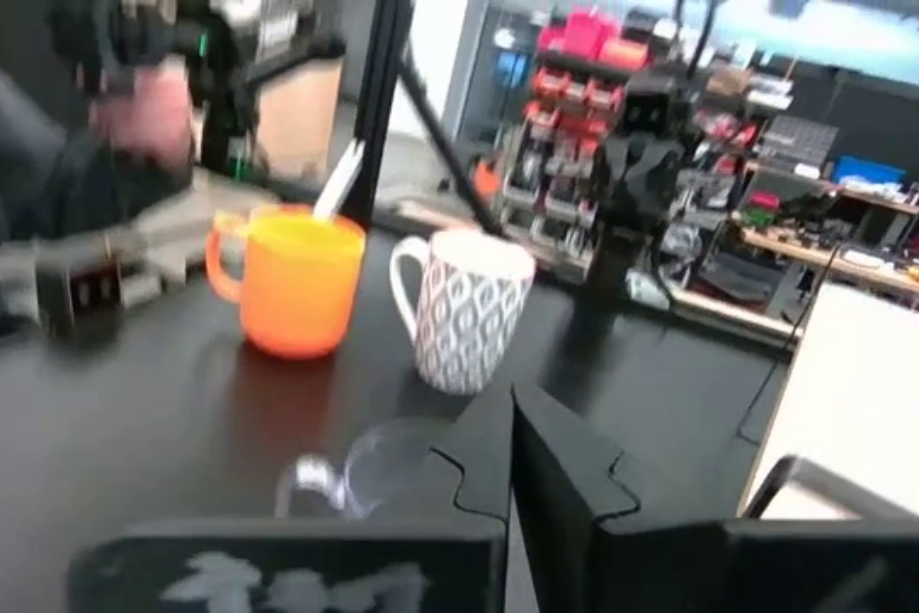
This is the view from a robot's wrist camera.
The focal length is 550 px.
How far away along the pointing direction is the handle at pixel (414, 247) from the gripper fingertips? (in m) ~0.319m.
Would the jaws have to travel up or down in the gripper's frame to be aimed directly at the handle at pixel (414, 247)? Down.
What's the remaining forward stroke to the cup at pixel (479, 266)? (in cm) ~28.0cm.
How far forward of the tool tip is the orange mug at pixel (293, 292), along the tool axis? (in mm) ~267mm.
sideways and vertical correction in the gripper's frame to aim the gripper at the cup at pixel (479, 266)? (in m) 0.008m right, then 0.054m down.
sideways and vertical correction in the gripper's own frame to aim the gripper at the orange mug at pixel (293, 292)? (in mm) 123mm left, then 69mm down.
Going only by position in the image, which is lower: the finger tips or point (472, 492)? Point (472, 492).
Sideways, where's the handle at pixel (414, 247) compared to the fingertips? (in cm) 4.1cm left.
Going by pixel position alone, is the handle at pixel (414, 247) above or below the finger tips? Above.
